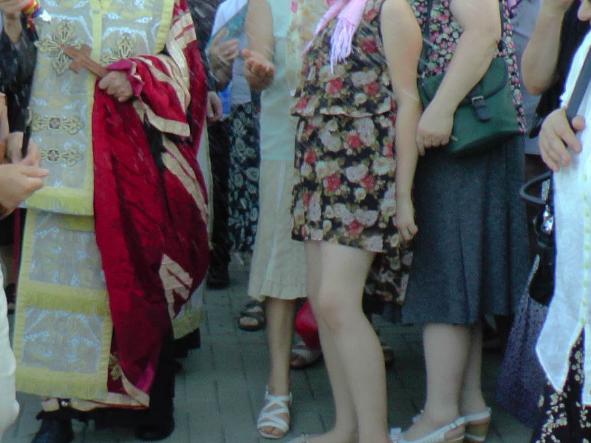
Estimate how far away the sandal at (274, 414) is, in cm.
379.4
